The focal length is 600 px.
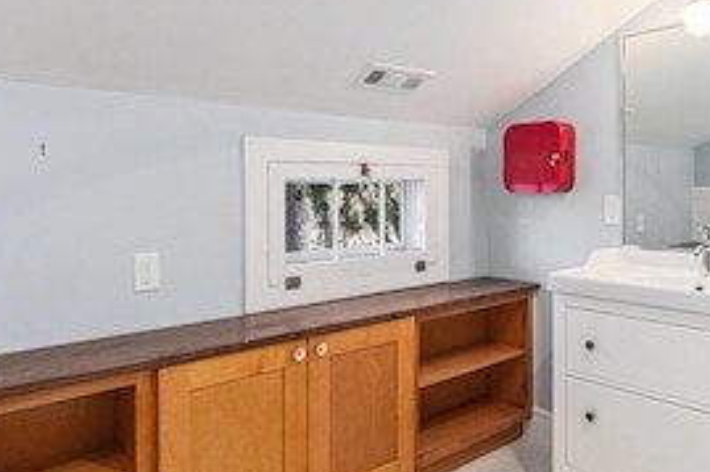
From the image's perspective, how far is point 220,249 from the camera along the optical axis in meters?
2.23

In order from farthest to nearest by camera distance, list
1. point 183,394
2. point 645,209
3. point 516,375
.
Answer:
point 516,375 → point 645,209 → point 183,394

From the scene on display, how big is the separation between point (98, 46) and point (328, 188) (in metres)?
1.02

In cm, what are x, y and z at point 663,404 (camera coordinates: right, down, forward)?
(98, 52, 178)

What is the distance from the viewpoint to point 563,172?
253 cm

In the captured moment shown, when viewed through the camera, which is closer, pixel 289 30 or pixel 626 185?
pixel 289 30

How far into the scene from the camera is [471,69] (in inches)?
95.5

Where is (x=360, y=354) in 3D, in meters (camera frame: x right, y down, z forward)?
(0.05, 0.42, 2.18)

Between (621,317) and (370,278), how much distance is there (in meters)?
1.09

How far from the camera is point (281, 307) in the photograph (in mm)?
2374

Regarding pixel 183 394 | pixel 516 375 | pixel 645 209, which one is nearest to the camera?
pixel 183 394

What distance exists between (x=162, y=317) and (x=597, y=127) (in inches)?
75.6

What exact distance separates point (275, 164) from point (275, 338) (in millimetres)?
707

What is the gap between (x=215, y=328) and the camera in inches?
83.0

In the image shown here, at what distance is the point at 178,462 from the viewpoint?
1.78 meters

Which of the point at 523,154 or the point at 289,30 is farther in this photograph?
the point at 523,154

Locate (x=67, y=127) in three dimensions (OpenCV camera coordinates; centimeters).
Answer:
(-84, -33, 193)

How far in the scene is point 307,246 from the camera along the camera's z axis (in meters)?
2.51

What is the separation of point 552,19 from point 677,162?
0.76m

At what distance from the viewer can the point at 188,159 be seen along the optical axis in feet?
7.06

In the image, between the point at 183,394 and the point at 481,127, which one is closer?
the point at 183,394

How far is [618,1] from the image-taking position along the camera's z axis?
223 cm

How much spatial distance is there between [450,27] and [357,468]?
5.30 feet
